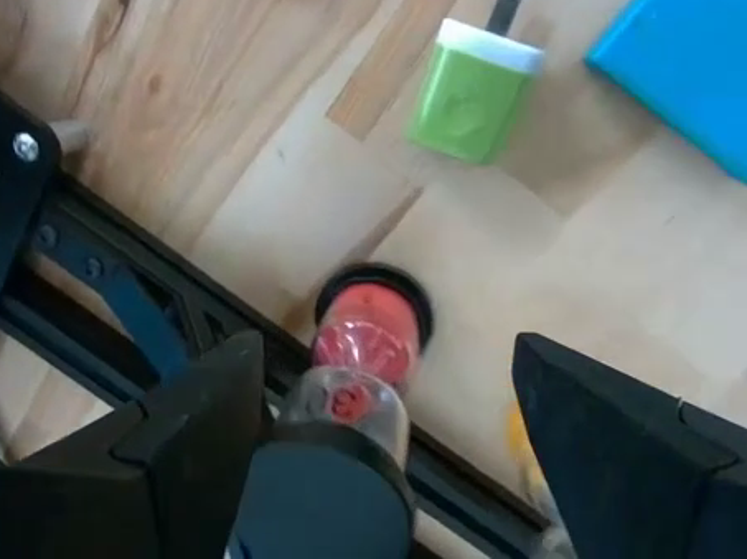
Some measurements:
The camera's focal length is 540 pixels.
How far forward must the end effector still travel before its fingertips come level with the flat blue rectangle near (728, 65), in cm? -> About 5.4 centimetres.
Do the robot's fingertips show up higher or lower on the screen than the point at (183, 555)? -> Higher.
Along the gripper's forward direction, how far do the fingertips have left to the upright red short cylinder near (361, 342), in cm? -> Roughly 5.4 centimetres.
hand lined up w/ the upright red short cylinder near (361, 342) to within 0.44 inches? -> no
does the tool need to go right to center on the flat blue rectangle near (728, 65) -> yes
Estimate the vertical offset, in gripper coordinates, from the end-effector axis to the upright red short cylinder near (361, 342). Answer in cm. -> 2.5 centimetres down.
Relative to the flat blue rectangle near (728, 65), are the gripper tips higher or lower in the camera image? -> Lower.
